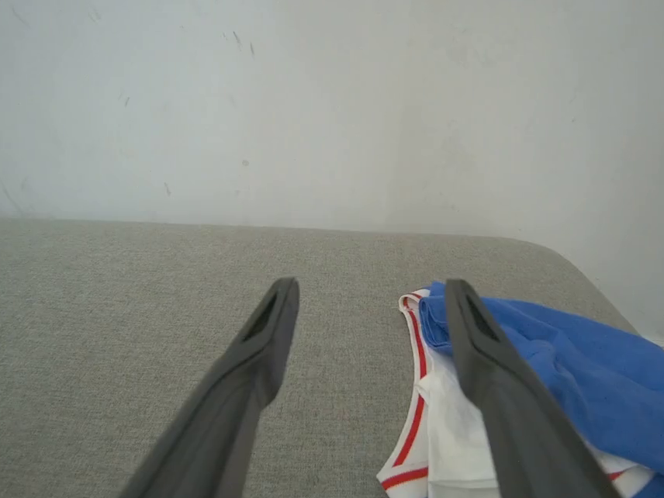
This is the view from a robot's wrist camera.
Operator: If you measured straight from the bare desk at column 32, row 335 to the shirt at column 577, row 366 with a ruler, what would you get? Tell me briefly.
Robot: About 37.7 cm apart.
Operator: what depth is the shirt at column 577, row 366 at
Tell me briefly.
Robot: I'd say 23.7 cm.
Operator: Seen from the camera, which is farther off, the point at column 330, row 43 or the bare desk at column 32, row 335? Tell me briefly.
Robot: The farther one is the point at column 330, row 43.
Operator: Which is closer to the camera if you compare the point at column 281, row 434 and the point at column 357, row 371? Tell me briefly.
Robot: The point at column 281, row 434 is nearer the lens.
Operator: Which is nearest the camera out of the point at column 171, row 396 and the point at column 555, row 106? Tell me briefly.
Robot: The point at column 171, row 396 is in front.
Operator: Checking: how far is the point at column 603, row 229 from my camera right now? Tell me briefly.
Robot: Around 57.8 cm.
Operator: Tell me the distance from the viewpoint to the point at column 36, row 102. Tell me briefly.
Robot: About 56.8 cm from the camera.
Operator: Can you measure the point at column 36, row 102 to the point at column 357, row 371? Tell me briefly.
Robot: Somewhere around 60.8 cm.
